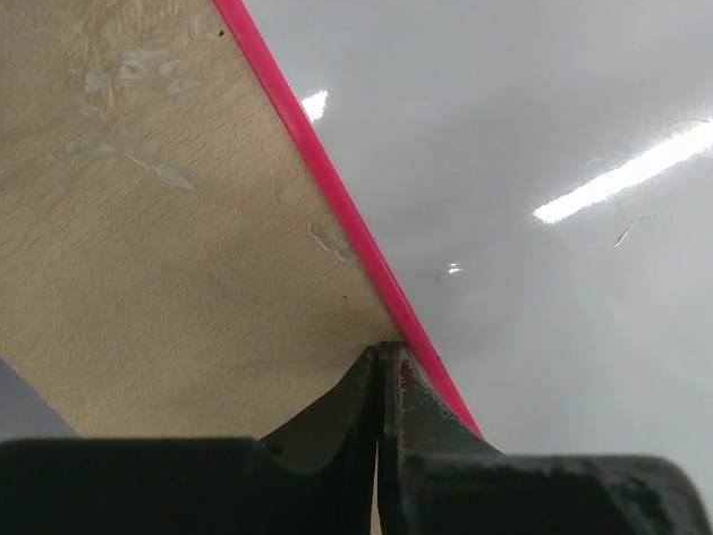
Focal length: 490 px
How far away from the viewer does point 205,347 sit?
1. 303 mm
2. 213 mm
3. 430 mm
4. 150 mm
4
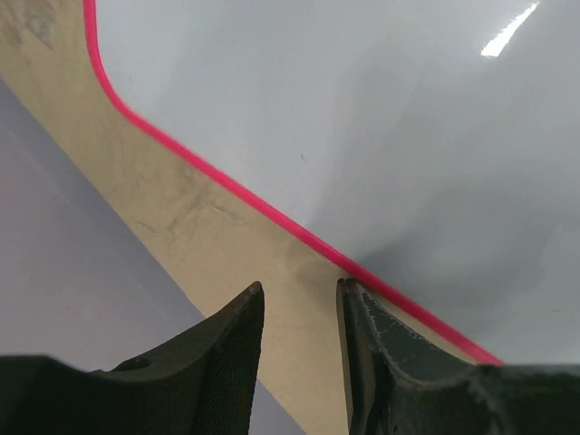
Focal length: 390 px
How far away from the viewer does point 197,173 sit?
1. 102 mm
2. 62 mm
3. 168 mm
3
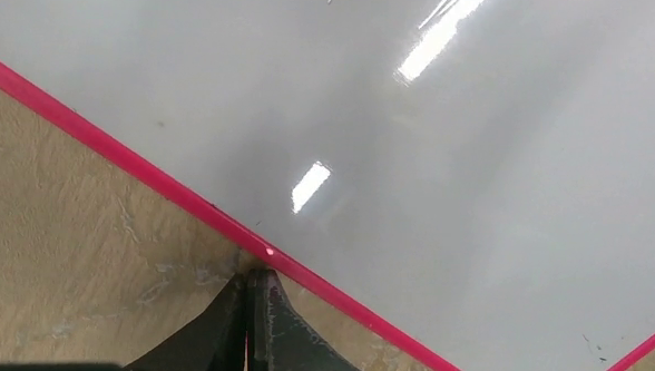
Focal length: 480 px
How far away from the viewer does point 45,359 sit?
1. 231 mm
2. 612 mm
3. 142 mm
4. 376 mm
3
